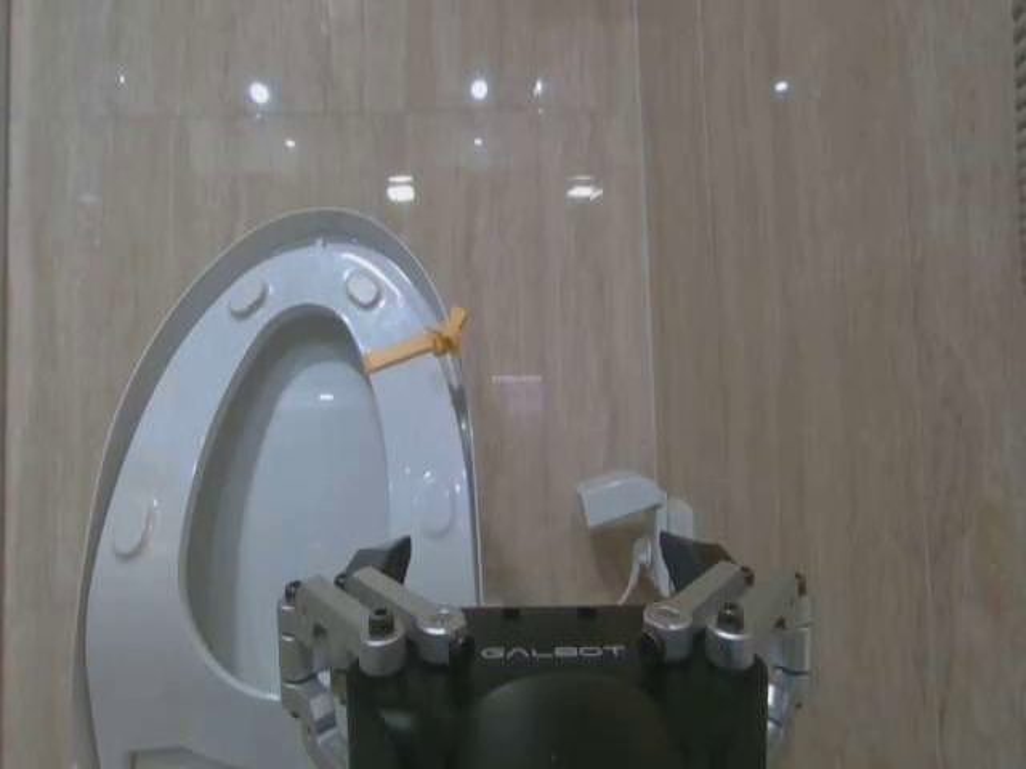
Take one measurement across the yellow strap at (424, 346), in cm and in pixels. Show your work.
True span ≈ 10.2 cm
Endpoints: (377, 371), (464, 326)
Span in the image = √((464 − 377)² + (371 − 326)²) = 98 px
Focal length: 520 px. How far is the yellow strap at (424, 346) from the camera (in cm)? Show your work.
Depth = focal length × true span ÷ span in the image = 520 × 10.2 ÷ 98 = 54.1 cm
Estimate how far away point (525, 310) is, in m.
0.878
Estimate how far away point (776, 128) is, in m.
0.483
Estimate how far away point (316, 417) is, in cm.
60.6
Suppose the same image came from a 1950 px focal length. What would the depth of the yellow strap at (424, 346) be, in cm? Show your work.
Depth = focal length × true span ÷ span in the image = 1950 × 10.2 ÷ 98 = 203.0 cm
